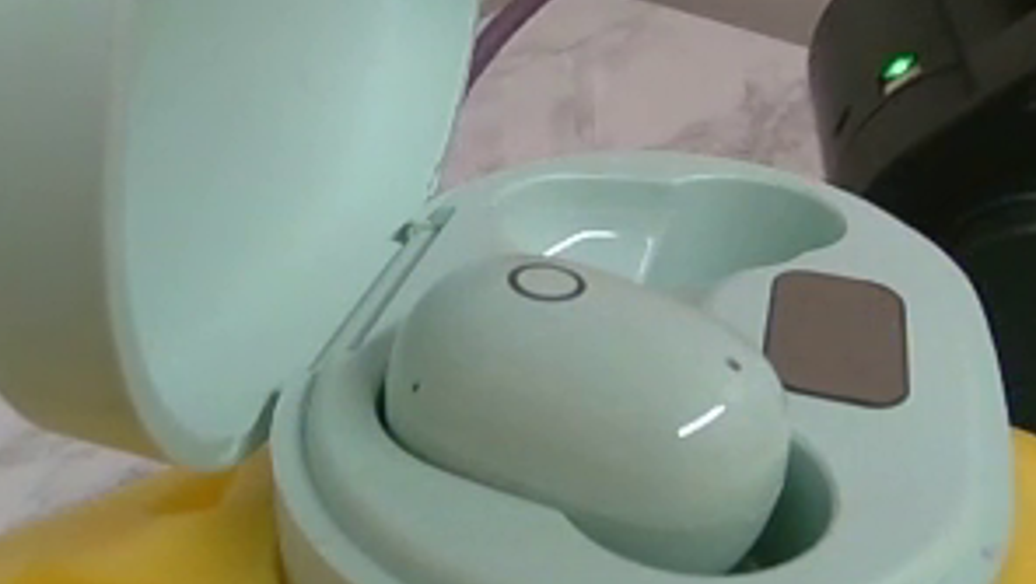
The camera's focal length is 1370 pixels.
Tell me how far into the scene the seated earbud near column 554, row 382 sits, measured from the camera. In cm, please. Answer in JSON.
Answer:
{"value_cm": 6.7}
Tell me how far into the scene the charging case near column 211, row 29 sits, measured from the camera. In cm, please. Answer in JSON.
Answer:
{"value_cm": 8.3}
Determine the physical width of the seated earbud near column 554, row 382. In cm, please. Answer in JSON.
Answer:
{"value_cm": 1.2}
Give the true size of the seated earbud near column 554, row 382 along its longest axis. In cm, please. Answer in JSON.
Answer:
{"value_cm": 2.1}
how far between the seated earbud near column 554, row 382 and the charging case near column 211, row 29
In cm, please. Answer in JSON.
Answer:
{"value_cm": 3.2}
